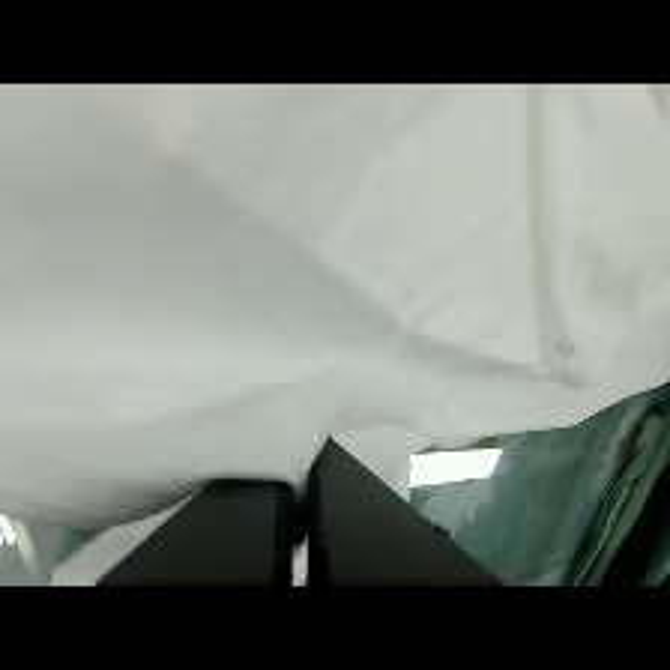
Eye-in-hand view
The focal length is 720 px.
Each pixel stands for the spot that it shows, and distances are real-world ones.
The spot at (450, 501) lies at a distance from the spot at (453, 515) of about 1.7 centimeters.
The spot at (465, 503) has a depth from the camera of 46.4 centimeters.
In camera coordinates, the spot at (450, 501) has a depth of 44.6 centimeters.
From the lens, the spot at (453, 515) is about 45.8 centimeters away.
